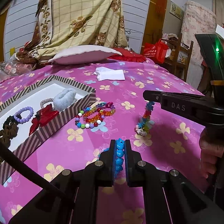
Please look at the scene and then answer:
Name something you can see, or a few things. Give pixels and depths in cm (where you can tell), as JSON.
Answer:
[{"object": "purple bead bracelet", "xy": [24, 114]}, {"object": "blue bead bracelet", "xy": [120, 155]}, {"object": "striped box", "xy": [79, 106], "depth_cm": 24.2}, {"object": "red bag", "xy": [156, 50], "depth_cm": 109.5}]

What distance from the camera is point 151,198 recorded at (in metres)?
0.04

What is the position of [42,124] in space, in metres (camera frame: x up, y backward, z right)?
(-0.019, -0.150, -0.118)

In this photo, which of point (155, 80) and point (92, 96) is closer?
point (92, 96)

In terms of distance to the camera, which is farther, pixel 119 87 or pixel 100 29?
pixel 100 29

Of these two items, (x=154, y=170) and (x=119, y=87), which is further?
(x=119, y=87)

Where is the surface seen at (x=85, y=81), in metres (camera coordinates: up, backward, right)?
(0.124, -0.409, -0.108)

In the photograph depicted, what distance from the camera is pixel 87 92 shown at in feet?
0.96

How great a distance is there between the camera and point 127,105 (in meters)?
0.30

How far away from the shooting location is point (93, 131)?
215 mm

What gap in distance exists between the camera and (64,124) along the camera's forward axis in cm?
21.8

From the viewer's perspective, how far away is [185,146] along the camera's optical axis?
0.19m

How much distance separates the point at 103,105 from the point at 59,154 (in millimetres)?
159

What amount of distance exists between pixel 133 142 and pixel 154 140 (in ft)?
0.15

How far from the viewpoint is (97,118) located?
23.5cm

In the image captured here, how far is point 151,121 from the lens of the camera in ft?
0.83

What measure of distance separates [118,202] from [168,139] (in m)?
0.17

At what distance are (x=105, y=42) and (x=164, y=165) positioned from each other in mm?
1148
